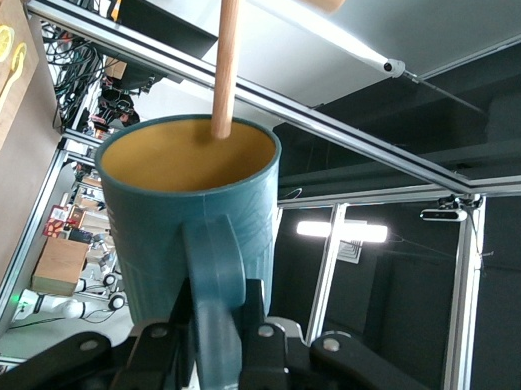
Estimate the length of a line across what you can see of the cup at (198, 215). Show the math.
Physical size ≈ 6.7 cm
Edges: (110, 224), (275, 208)
Apparent size = sqrt((275 - 110)^2 + (224 - 208)^2) = 166 px
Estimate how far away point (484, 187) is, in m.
1.052
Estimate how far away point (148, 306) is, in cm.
16.6
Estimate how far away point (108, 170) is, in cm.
16.6
